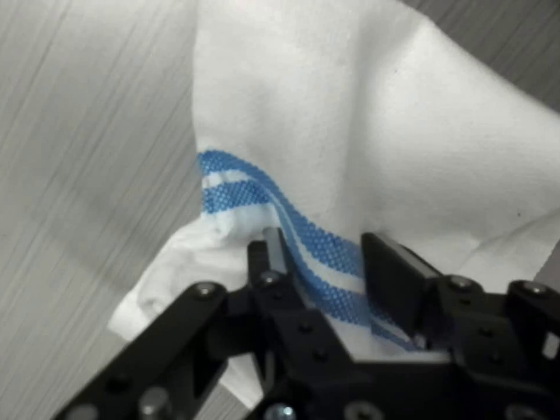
How far are the spot at pixel (63,312) and the spot at pixel (446,164) from each other?
a) 28.3 cm b) 17.3 cm
Answer: b) 17.3 cm
How far are the spot at pixel (240,128) and the spot at pixel (443,185) from each other?
a) 4.4 cm b) 7.3 cm c) 2.6 cm d) 12.3 cm
Answer: b) 7.3 cm
How far are the spot at pixel (3,154) and the spot at pixel (169,143) from each other?
a) 10.7 cm b) 7.1 cm c) 4.7 cm d) 3.1 cm
Answer: b) 7.1 cm
